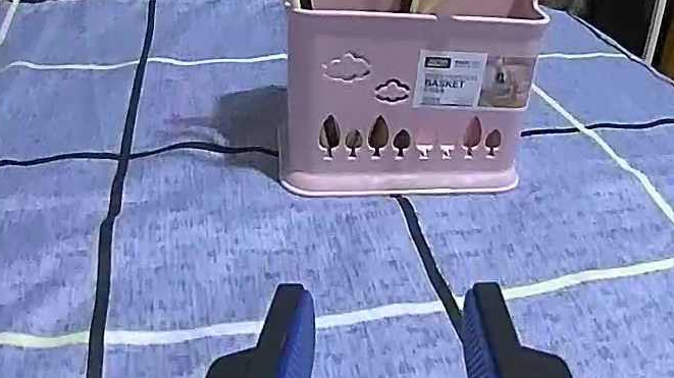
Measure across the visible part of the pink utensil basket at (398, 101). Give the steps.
Real size ≈ 13.9 cm
Edges: (287, 58), (534, 70)
Size in the image = √((534 - 287)² + (70 - 58)²) = 247 px
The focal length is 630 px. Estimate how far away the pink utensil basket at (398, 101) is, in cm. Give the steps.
Depth = focal length · real size / size in the image = 630 · 13.9 / 247 = 35.5 cm
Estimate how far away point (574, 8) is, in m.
1.717
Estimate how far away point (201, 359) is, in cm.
24.3
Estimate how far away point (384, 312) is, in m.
0.282
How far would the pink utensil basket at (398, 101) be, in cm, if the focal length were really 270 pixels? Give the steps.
Depth = focal length · real size / size in the image = 270 · 13.9 / 247 = 15.2 cm
